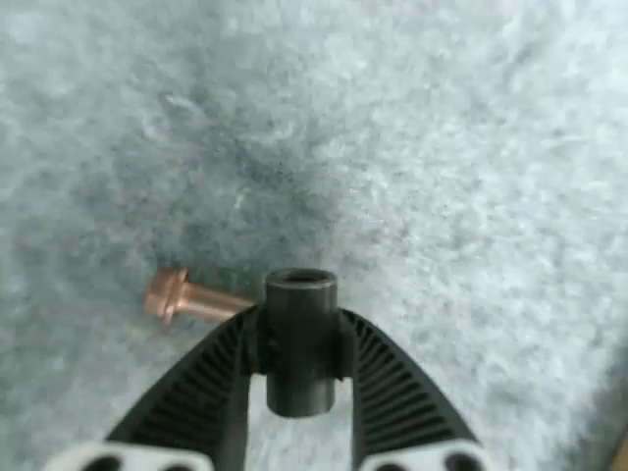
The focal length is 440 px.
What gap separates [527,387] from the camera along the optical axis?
17.0cm

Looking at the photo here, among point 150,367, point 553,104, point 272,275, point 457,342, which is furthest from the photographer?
point 553,104

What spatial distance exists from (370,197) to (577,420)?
118mm

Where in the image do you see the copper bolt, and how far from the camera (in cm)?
[181, 295], 14.2 cm

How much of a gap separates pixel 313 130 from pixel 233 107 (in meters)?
0.03

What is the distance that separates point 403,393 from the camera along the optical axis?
0.09 m

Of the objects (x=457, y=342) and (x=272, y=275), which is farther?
(x=457, y=342)

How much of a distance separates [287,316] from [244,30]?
4.47 inches

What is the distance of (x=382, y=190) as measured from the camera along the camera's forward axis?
16.9 cm

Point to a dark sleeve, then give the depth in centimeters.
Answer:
[300, 343], 11.3 centimeters

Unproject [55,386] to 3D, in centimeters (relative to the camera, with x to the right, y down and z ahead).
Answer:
(-8.5, 4.7, 13.9)

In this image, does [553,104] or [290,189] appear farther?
[553,104]

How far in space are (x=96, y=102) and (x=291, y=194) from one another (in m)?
0.07

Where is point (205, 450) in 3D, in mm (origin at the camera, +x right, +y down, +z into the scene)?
(-21, 38, 78)

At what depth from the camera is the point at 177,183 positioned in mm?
155

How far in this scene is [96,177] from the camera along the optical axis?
15.0 centimetres

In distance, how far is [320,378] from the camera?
4.56 inches

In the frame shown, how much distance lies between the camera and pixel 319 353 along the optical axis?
0.12 meters

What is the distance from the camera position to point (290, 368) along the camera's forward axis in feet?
0.37
